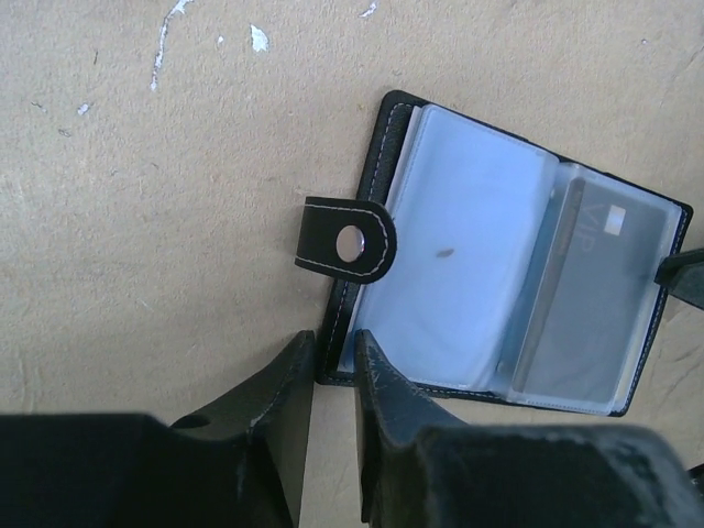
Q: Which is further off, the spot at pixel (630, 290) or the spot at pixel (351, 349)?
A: the spot at pixel (630, 290)
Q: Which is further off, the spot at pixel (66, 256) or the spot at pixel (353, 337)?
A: the spot at pixel (353, 337)
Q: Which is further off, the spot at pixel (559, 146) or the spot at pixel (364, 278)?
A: the spot at pixel (559, 146)
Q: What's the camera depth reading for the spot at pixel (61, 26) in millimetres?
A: 112 mm
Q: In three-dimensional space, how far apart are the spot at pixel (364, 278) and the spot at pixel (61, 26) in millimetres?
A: 104 mm
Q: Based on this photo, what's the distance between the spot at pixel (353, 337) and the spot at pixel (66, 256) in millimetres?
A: 91 mm
